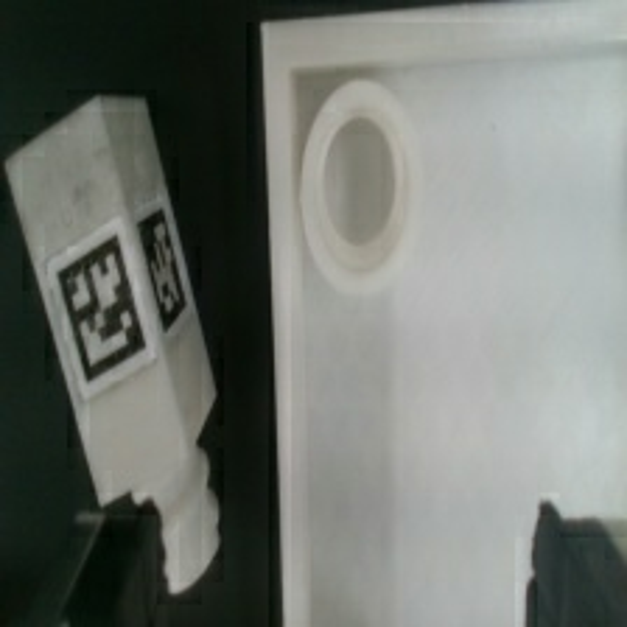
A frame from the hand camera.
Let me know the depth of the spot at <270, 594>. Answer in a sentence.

Along the camera's viewing axis, the spot at <270, 594> is 16.9 centimeters out.

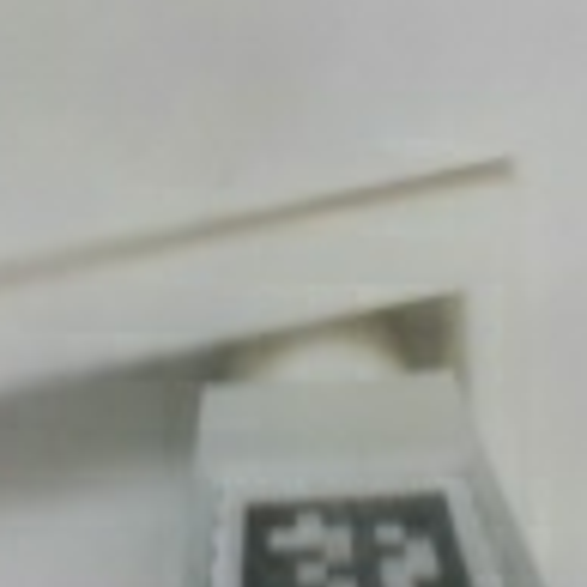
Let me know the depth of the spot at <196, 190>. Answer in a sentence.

Along the camera's viewing axis, the spot at <196, 190> is 11.3 centimeters out.

